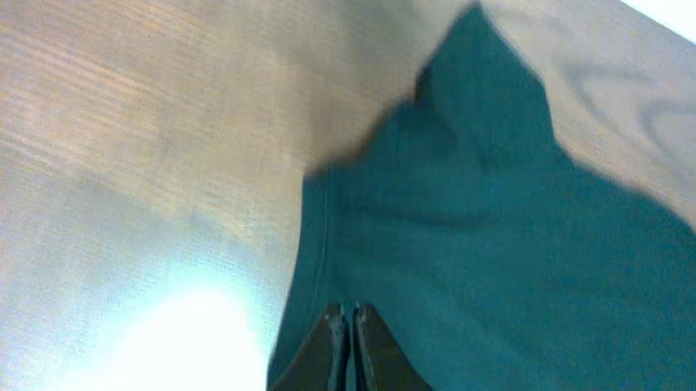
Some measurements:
what depth is the bluer garment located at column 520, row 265 at
Measure in centimeters. Approx. 31.2 cm
can u tell if the bluer garment is left or right of gripper Right
